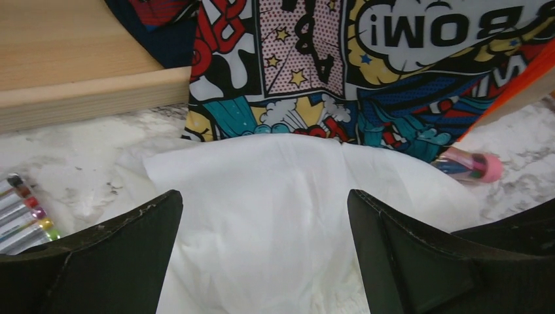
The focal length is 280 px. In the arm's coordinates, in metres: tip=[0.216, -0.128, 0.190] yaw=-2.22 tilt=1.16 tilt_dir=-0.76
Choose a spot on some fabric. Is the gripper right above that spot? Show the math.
Fabric: at (378, 73)
Where the gripper would land: (235, 215)
Offset right in the image ~ 0.111 m
Offset up in the image ~ 0.120 m
Image right, in the arm's axes = (cos(yaw), sin(yaw)) = (cos(-2.22), sin(-2.22)) = (-0.605, -0.797)
Image up, in the arm's axes = (-sin(yaw), cos(yaw)) = (0.797, -0.605)
Move = offset right * image right + offset up * image up = 0.111 * (-0.605, -0.797) + 0.120 * (0.797, -0.605) = (0.028, -0.161) m
New position = tip + move = (0.216, -0.128) + (0.028, -0.161) = (0.244, -0.289) m
Length of the move = sqrt(0.028**2 + (-0.161)**2) = 0.163 m
Lined up (within 0.02 m)? 0.163 >= 0.02, so no
